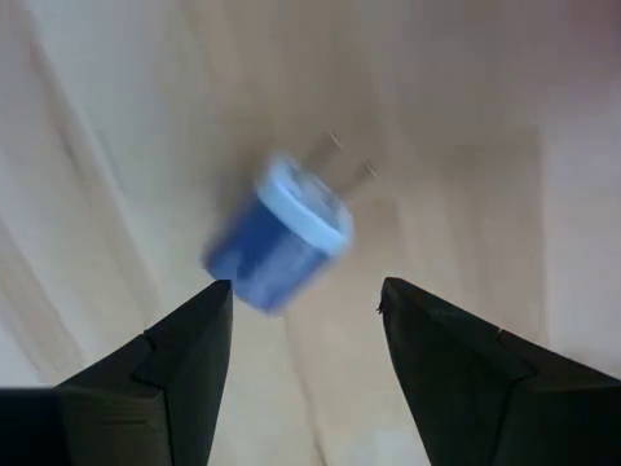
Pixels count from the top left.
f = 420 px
Could you figure out which of the spot at (369, 247) and the spot at (405, 67) is farther away?
the spot at (369, 247)
Distance from camera: which is greater, the spot at (118, 354) or the spot at (555, 34)?
the spot at (555, 34)
camera to the blue plug adapter at (281, 238) distance pls
No need to be exact. Spell it out.
eleven centimetres
Work out whether the spot at (619, 337) or the spot at (337, 80) is the more distant one.
the spot at (619, 337)
From the camera, how far is the spot at (581, 316)? No need to be exact. Spell it out.
fifteen centimetres
